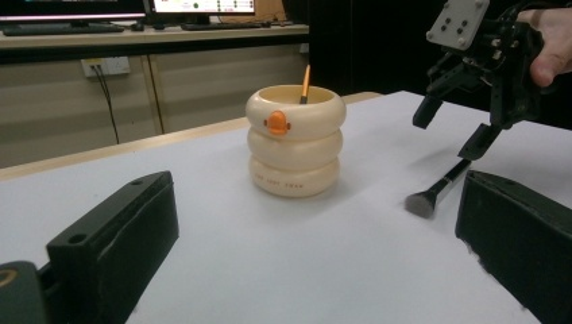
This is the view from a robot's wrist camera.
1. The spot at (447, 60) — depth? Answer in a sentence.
I'd say 332 mm.
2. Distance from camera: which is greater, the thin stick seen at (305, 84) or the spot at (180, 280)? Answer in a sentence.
It would be the thin stick seen at (305, 84).
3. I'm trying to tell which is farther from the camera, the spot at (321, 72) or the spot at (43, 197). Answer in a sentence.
The more distant is the spot at (321, 72).
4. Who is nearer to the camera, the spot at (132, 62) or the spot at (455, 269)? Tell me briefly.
Going with the spot at (455, 269).
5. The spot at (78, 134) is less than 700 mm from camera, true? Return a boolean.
False
